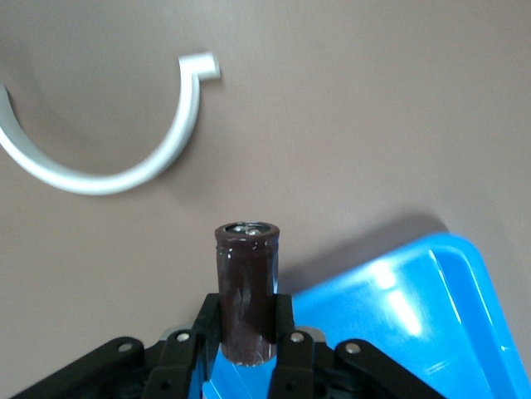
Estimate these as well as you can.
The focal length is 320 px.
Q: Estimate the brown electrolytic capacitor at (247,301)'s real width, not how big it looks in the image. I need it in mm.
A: approx. 26 millimeters
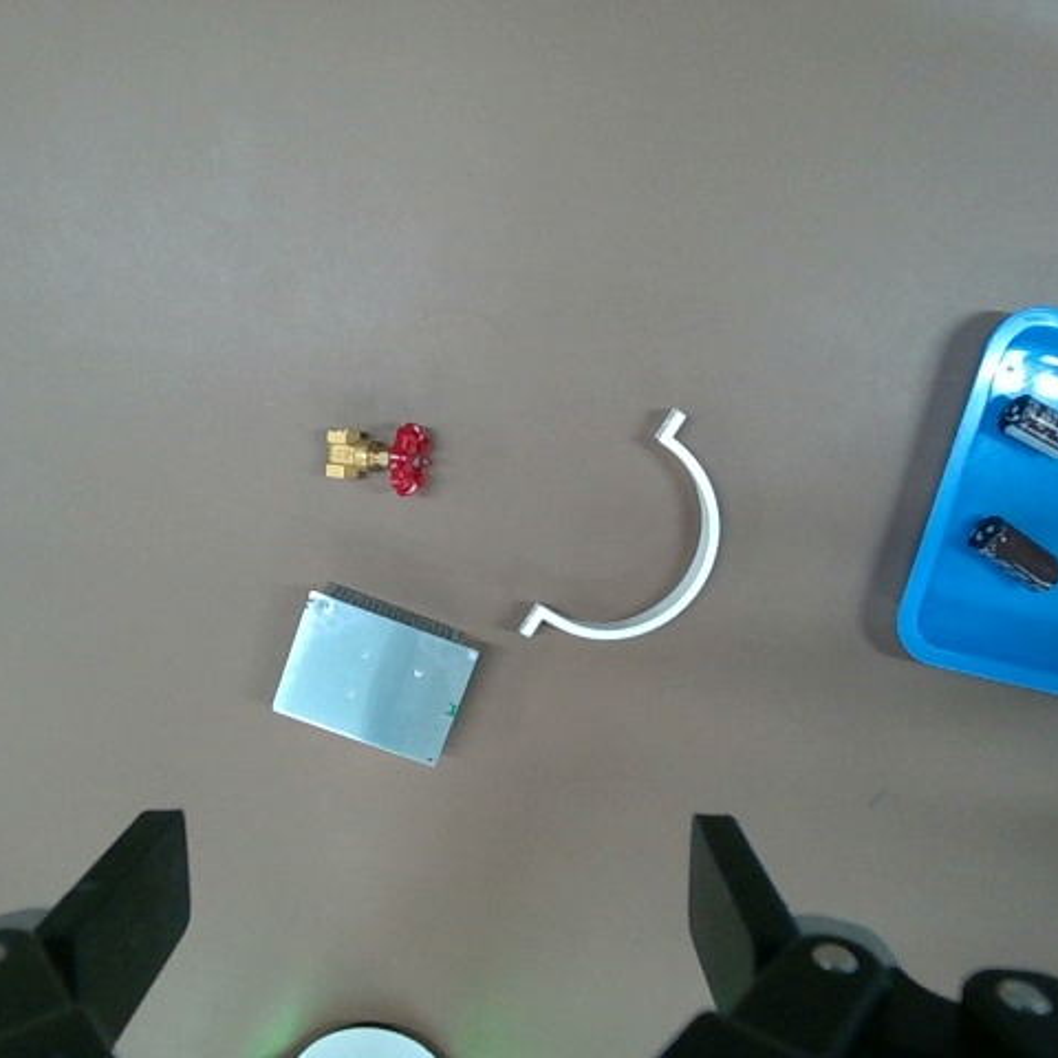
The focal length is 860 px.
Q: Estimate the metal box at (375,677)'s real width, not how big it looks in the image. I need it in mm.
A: approx. 131 millimeters
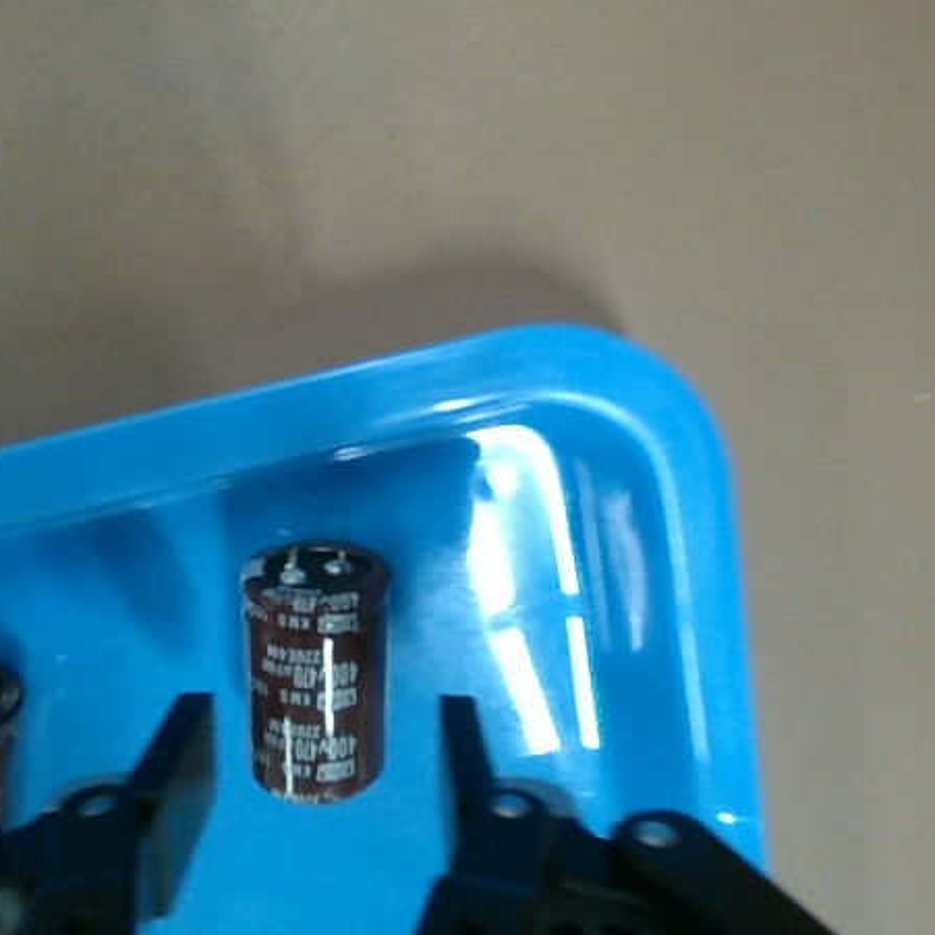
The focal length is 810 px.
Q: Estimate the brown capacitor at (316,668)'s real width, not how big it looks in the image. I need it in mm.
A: approx. 25 millimeters
